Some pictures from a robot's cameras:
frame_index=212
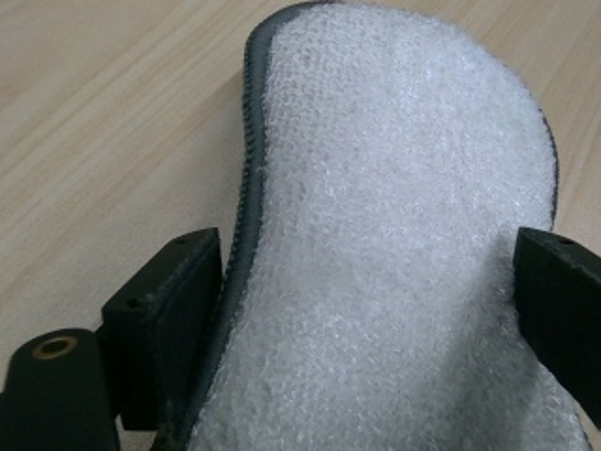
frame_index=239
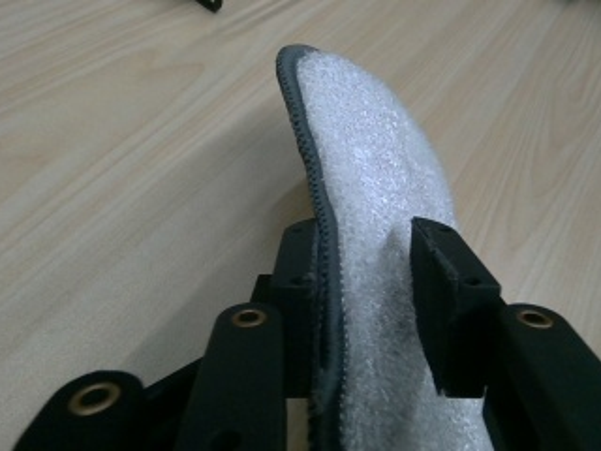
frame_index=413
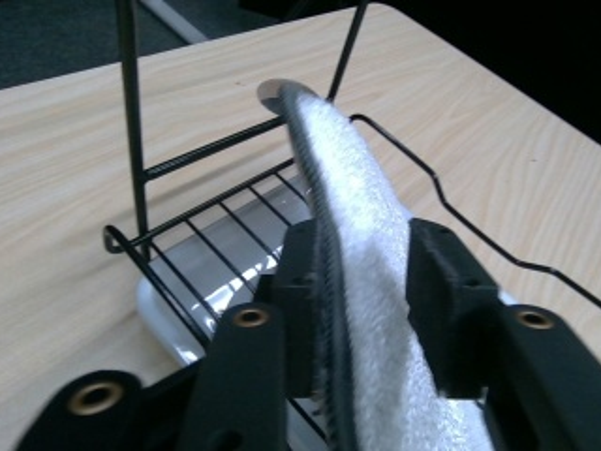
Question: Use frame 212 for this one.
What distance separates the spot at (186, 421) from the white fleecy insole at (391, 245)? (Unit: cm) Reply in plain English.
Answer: That's roughly 5.3 centimetres.

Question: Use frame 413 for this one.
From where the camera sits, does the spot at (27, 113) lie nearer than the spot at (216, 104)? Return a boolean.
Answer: True

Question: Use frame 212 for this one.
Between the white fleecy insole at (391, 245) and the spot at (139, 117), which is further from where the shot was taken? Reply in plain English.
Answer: The spot at (139, 117), by depth.

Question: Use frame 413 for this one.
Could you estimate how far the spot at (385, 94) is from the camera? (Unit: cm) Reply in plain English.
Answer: Close to 34.6 centimetres.

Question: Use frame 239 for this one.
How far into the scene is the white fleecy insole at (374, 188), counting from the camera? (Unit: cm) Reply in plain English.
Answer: The depth is 12.8 centimetres.

